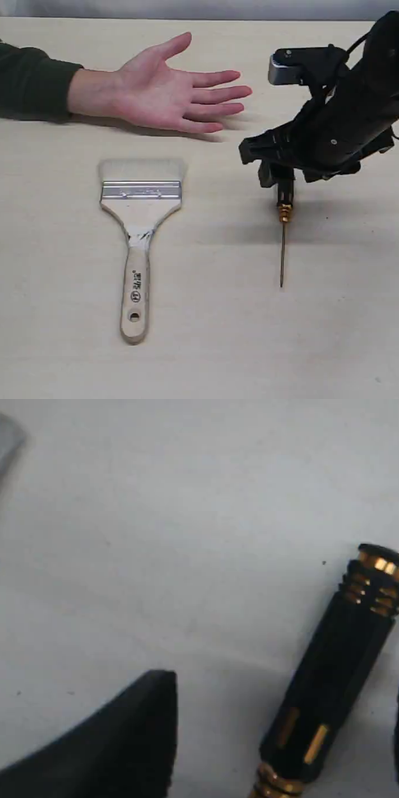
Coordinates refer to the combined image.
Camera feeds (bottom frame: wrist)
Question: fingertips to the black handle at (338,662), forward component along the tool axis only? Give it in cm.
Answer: around 1.9 cm

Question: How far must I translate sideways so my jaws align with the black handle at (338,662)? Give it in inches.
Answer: right: 0.5 in

